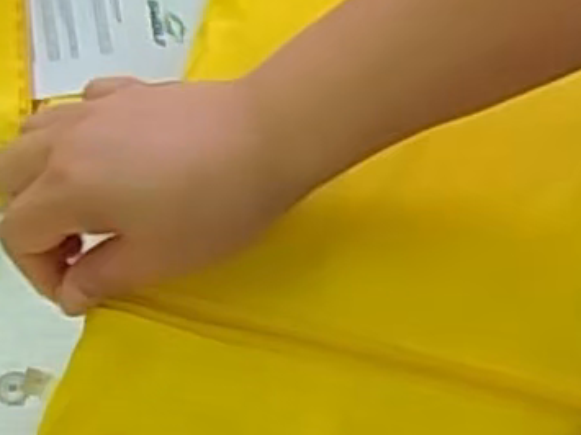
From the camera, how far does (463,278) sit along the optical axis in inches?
15.49

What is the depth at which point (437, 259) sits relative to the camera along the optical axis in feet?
1.300

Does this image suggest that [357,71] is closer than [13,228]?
Yes

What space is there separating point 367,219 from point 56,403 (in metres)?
0.144

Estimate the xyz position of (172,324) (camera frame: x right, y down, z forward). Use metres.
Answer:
(-0.045, 0.041, 0.411)

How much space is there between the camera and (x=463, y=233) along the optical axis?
39.7cm

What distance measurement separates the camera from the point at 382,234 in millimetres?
402

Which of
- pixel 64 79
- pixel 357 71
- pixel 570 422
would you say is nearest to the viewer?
pixel 357 71

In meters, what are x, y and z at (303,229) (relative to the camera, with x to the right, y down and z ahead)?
(0.005, 0.005, 0.408)

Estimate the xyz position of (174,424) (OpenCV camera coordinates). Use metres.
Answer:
(-0.044, 0.079, 0.405)

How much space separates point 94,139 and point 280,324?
98 mm

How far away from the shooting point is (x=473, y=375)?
15.23 inches

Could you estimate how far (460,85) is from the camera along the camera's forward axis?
13.53 inches

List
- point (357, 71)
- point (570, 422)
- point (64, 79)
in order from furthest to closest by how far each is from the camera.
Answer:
point (64, 79) → point (570, 422) → point (357, 71)

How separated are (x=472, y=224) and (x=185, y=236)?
11.1cm

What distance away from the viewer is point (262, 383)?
39.7 cm

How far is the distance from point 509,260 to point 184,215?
0.125m

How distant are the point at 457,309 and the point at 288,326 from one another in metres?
0.064

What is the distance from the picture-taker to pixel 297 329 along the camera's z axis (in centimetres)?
39.9

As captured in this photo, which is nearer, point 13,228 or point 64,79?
point 13,228

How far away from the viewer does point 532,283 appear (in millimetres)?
393

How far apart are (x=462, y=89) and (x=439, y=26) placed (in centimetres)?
2.4

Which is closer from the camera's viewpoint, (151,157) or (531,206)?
(151,157)
